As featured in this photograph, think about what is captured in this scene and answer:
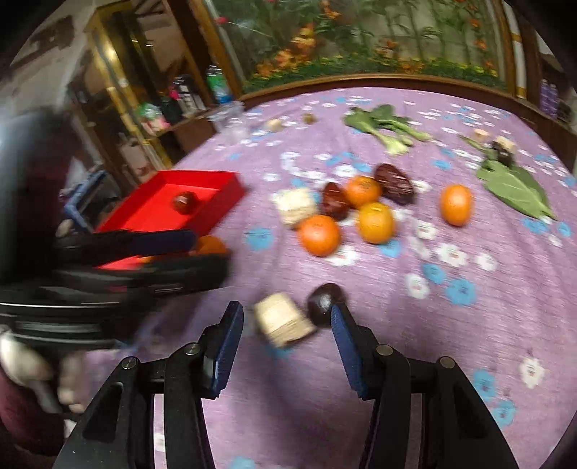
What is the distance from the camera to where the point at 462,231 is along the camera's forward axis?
148 millimetres

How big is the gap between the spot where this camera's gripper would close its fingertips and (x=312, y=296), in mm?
18

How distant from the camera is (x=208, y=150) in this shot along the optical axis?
45.5cm

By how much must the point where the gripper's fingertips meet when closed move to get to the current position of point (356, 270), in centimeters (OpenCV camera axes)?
(5.2, -2.0, 3.0)

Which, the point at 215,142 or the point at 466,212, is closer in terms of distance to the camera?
the point at 466,212

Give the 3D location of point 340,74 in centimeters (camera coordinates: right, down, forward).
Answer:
(32.1, -100.7, 95.9)

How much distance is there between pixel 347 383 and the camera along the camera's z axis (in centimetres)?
10.9

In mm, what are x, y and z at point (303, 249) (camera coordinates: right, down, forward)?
(15, 0, 188)

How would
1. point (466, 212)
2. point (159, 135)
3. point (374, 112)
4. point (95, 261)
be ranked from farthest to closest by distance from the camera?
1. point (159, 135)
2. point (374, 112)
3. point (466, 212)
4. point (95, 261)

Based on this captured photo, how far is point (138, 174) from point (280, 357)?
4.520 m

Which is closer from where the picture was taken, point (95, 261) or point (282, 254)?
point (95, 261)

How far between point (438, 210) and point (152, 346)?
0.961 ft

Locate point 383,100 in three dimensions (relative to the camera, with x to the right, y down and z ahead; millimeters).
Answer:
(245, -367, 419)

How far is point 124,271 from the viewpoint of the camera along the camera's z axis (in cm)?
7.5

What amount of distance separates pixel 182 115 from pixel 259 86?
0.696 meters

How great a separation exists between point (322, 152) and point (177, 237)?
0.761ft

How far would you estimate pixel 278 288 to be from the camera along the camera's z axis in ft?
0.556

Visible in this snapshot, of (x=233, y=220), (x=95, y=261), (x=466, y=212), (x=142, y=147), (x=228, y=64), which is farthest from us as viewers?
(x=142, y=147)

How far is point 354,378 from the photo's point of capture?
0.232 ft

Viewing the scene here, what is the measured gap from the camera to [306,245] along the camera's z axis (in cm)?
17.2

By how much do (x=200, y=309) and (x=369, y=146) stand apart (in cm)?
28.9

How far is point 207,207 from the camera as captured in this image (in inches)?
9.10

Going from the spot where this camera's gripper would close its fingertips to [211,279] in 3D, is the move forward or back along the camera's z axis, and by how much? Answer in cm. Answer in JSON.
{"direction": "back", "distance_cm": 2.6}

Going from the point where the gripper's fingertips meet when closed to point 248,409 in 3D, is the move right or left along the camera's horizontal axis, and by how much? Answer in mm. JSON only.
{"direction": "left", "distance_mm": 24}

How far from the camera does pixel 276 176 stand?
284mm

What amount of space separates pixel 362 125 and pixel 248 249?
0.904ft
